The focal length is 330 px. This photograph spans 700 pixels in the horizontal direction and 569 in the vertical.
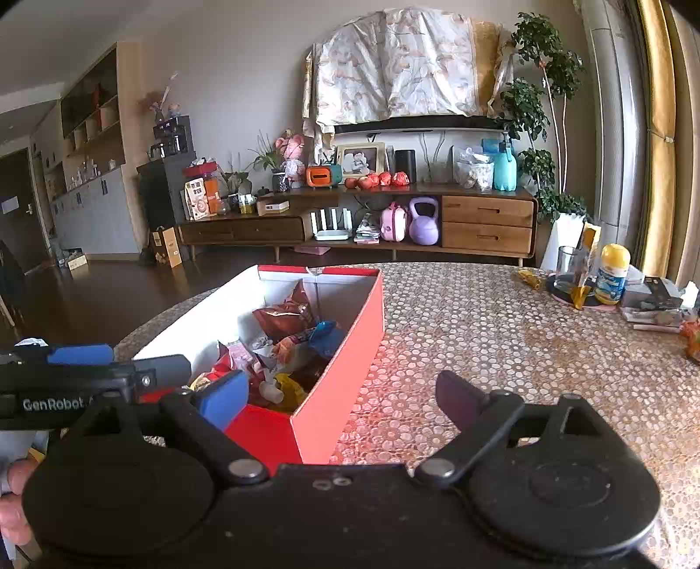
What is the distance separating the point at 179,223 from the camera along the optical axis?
2.28 meters

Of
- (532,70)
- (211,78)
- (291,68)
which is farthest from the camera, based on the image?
(211,78)

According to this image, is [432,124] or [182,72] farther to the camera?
[182,72]

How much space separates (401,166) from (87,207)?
3.37 m

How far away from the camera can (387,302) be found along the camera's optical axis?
576mm

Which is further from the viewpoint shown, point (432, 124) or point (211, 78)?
point (211, 78)

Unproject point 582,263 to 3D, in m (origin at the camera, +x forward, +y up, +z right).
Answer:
(0.459, 0.062, 0.415)

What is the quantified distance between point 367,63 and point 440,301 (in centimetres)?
168.0

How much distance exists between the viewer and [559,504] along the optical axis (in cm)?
4.0

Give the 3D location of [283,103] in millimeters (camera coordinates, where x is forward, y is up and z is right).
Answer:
(1900, 1312, -409)

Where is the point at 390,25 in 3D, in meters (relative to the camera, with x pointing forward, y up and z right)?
(1.337, 1.521, 0.253)

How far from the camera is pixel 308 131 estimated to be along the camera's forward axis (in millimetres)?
1817

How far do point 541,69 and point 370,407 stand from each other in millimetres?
1798

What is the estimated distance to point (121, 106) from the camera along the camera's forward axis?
2.03 metres

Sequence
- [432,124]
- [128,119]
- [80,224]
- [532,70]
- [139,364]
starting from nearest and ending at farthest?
1. [139,364]
2. [532,70]
3. [432,124]
4. [128,119]
5. [80,224]

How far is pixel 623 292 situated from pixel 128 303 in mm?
2488

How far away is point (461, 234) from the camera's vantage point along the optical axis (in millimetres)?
1603

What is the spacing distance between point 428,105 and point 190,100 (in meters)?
1.89

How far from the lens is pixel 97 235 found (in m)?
2.86

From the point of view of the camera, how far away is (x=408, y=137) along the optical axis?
1773 millimetres

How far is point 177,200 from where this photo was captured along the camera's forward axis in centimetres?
224.0

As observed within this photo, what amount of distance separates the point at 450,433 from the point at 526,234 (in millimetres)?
1492

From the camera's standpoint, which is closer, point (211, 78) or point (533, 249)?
point (533, 249)
